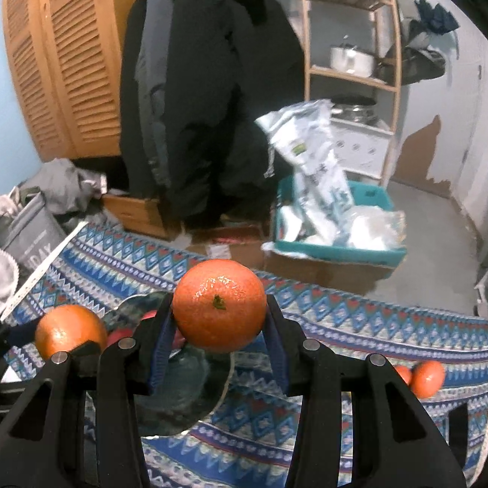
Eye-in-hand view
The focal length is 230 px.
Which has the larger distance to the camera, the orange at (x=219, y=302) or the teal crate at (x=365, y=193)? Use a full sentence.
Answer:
Of the orange at (x=219, y=302) and the teal crate at (x=365, y=193), the camera is farther from the teal crate.
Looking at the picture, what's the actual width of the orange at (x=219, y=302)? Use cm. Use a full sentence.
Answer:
The orange at (x=219, y=302) has a width of 4.0 centimeters.
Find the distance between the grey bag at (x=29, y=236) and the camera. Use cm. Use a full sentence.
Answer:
In camera coordinates, the grey bag at (x=29, y=236) has a depth of 50.8 centimeters.
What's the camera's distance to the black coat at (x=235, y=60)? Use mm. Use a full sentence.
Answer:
From the viewpoint of this photo, the black coat at (x=235, y=60) is 410 millimeters away.
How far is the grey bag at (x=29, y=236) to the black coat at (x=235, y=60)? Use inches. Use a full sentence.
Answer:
The 3D distance between the grey bag at (x=29, y=236) and the black coat at (x=235, y=60) comes to 28.4 inches.
